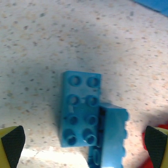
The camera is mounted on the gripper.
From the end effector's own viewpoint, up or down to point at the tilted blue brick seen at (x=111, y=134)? down
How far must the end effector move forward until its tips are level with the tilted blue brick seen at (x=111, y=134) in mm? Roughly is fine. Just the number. 12
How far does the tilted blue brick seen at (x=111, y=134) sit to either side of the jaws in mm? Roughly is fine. right: 21
